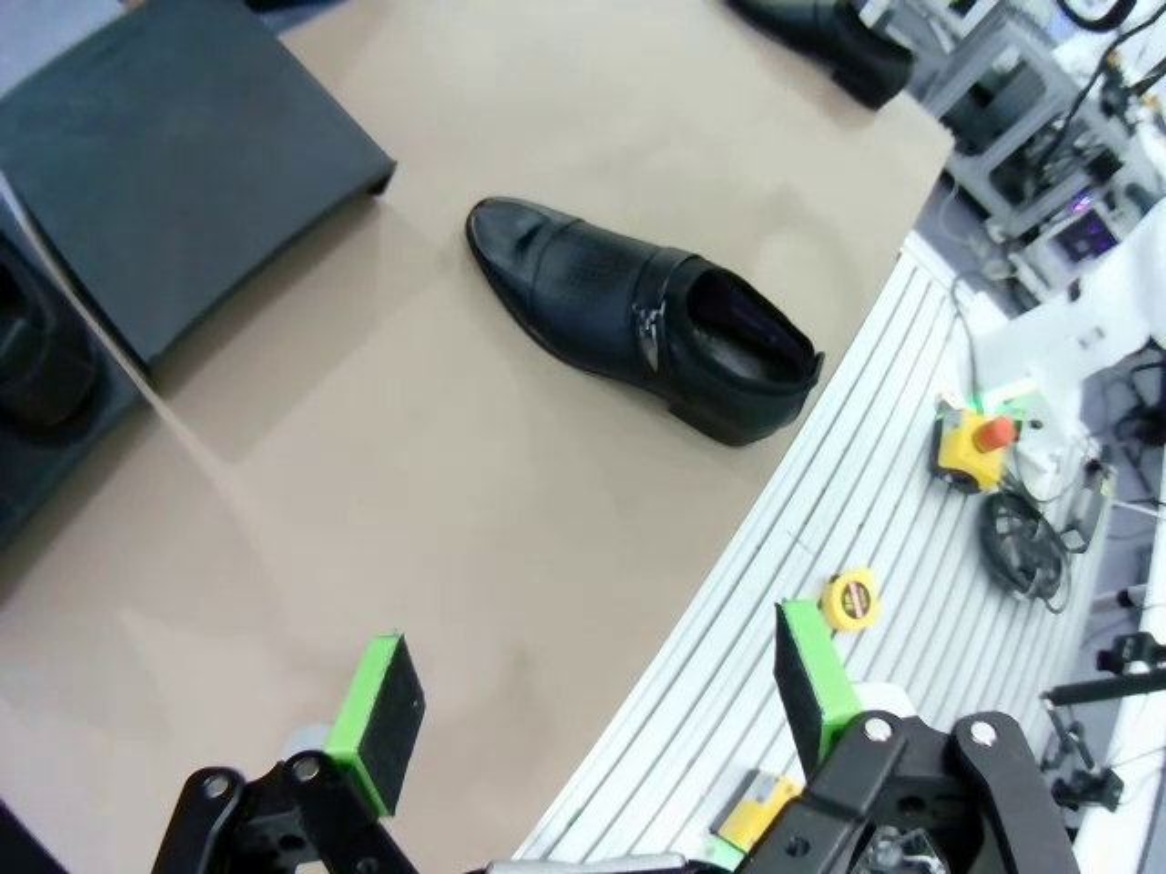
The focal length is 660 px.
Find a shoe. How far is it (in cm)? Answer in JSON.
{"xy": [658, 319], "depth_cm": 41.5}
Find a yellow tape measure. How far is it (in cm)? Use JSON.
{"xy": [851, 599], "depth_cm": 61.9}
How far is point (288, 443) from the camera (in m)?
0.395
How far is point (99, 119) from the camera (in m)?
0.311
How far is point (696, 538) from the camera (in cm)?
46.0
